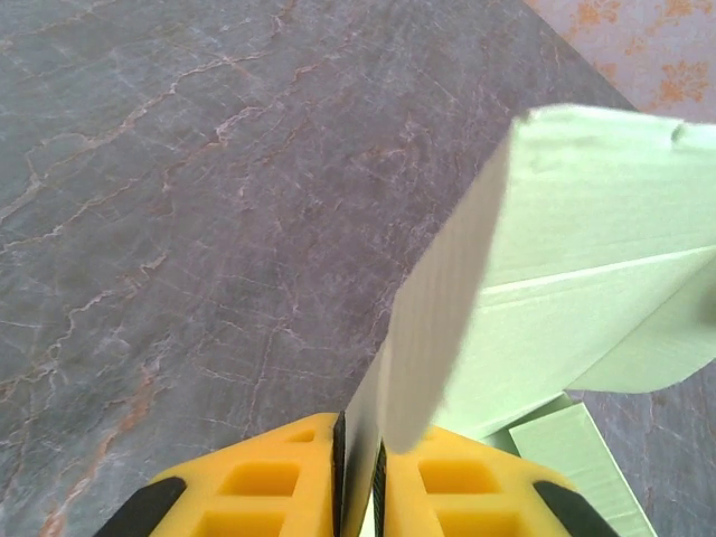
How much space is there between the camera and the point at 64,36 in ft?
0.794

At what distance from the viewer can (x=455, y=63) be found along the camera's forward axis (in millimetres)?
399

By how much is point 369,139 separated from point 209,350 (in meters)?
0.183

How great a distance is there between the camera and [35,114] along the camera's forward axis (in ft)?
0.703

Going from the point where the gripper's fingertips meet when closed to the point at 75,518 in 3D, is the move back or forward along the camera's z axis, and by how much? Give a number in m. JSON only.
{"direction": "forward", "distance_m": 0.058}

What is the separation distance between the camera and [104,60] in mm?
245

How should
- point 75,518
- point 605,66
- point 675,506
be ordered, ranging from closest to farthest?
point 75,518 < point 675,506 < point 605,66

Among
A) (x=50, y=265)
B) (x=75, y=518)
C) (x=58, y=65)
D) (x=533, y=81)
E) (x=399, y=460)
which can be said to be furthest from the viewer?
(x=533, y=81)

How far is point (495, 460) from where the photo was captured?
0.226 feet

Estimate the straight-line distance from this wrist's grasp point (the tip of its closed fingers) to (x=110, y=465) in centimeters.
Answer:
12.1

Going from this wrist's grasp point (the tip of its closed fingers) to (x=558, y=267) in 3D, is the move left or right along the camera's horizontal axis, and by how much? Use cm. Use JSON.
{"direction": "right", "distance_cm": 3.6}

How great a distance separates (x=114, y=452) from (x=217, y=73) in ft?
0.729

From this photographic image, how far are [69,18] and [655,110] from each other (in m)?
0.625

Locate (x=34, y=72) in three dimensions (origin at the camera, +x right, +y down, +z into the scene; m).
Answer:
(-0.164, -0.102, 0.225)

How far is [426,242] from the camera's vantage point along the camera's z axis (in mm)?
280

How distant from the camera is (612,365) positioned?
0.551 ft

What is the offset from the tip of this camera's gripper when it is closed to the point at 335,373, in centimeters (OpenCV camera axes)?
(-1.0, 1.6, 12.1)

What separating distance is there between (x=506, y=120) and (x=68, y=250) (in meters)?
0.349

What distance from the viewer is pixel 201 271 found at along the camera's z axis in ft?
0.694

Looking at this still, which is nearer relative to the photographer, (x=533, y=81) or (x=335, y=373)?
(x=335, y=373)

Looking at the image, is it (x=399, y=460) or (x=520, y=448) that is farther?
(x=520, y=448)

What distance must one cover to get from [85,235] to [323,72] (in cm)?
20.2

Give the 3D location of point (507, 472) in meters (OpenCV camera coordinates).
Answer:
(0.023, 0.030, 0.065)

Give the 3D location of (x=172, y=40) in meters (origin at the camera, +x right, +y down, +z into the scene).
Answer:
(-0.113, -0.143, 0.273)

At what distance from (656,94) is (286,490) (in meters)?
0.663

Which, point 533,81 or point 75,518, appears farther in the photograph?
point 533,81

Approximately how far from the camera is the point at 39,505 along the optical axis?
15.0 cm
